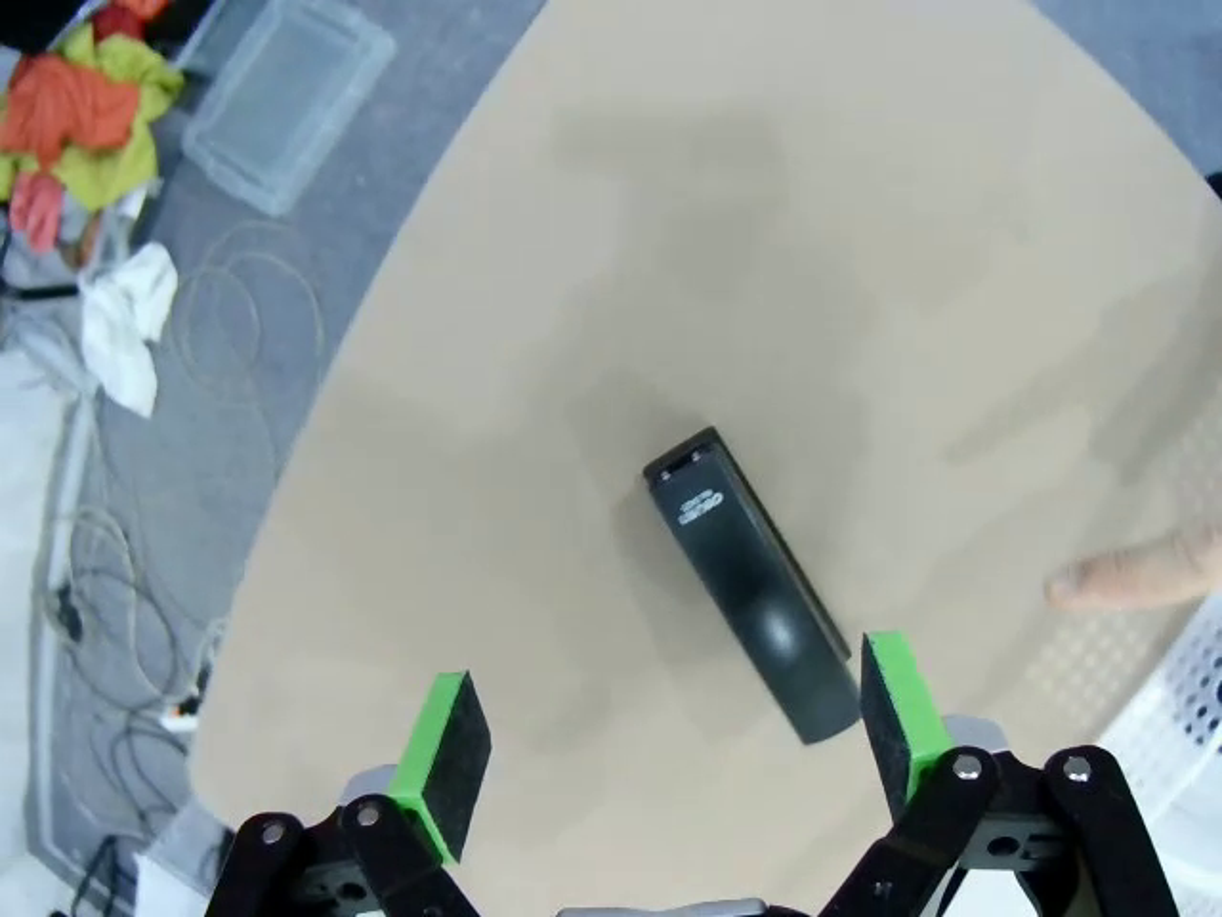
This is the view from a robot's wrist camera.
### Give three numbers, x, y, z, in m: the position of the black stapler relative to the camera, with axes x right, y up, z forward.
[0.046, -0.038, 0.228]

